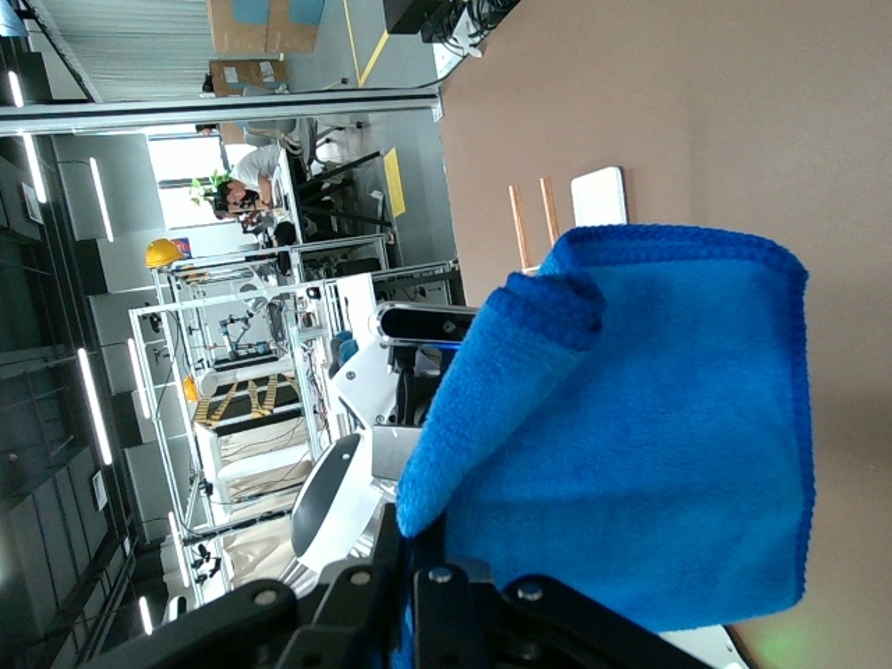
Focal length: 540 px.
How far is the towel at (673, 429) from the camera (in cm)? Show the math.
Physical size ≈ 10.5 cm
Opposite edges: (433, 404), (812, 444)
Apparent size = √((812 − 433)² + (444 − 404)²) = 381 px
Distance = focal length × physical size ÷ apparent size = 540 × 10.5 ÷ 381 = 14.9 cm
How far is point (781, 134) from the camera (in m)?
0.53
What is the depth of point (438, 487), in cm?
13.7
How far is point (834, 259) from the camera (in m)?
0.50
